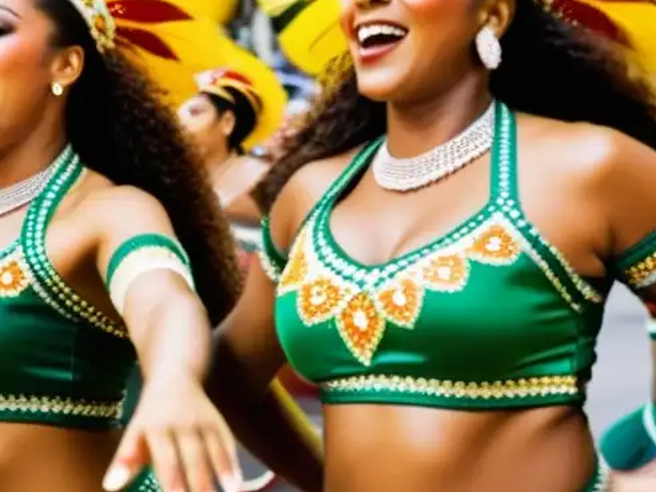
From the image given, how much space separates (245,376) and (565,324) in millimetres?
618

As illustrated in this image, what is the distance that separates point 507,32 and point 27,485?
112 cm

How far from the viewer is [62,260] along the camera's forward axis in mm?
2608

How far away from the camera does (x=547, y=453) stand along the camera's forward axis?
2.23 m

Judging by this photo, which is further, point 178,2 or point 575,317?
point 178,2

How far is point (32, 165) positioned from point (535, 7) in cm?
95

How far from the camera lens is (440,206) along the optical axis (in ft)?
7.51

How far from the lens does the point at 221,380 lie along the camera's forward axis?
2.60m

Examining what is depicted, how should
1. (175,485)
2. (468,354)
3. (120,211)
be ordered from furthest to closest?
(120,211) > (468,354) > (175,485)

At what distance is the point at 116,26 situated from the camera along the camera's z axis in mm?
2943

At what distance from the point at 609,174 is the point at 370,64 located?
396 millimetres

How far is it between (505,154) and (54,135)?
931 millimetres

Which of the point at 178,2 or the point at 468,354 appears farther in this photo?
the point at 178,2

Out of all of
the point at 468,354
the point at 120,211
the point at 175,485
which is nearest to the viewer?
the point at 175,485

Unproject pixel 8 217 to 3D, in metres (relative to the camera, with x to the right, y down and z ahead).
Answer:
(-0.58, -0.05, 2.72)

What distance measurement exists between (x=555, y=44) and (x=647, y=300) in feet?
1.40

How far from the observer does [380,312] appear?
87.3 inches

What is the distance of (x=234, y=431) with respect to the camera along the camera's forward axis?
2.66 m

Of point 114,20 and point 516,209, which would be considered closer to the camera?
point 516,209

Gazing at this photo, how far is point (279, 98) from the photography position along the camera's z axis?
696 cm

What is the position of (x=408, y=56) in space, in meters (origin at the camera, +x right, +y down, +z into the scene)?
(0.12, -0.28, 2.31)

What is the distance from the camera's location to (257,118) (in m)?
7.65

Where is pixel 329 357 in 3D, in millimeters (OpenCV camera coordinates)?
(2, 167, 2291)
